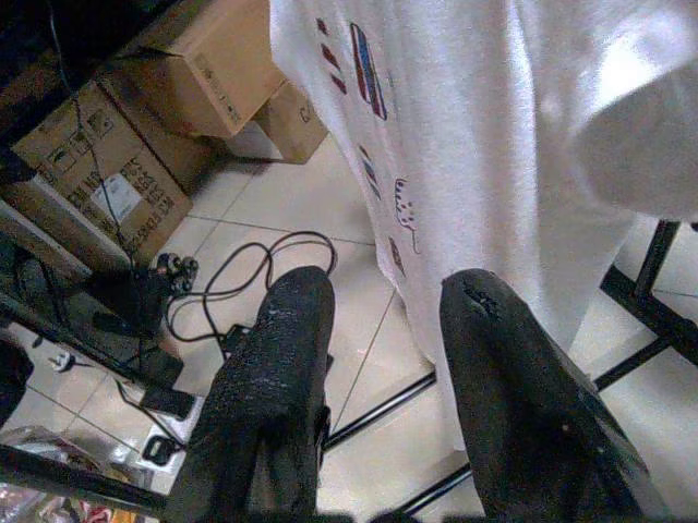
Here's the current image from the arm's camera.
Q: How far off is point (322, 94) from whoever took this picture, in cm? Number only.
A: 44.0
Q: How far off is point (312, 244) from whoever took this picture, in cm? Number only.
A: 106.1
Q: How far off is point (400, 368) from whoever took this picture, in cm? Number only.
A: 82.6
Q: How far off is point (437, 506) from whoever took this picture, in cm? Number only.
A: 67.2
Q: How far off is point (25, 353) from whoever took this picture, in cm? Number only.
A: 109.4
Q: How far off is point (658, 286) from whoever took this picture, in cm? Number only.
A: 74.6
